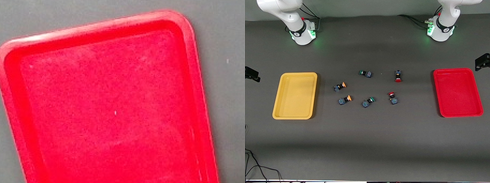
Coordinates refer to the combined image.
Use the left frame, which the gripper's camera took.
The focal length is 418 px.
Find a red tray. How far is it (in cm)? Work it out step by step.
Location: (110, 136)
Edge pixels: (19, 159), (210, 121)
Size in the image = √((210 − 19)² + (159 − 121)²) = 195 px
Real size ≈ 27.2 cm
Depth = focal length × real size / size in the image = 418 × 27.2 / 195 = 58.3 cm
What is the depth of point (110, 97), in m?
0.58
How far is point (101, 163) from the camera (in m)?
0.61
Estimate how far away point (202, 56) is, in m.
0.57
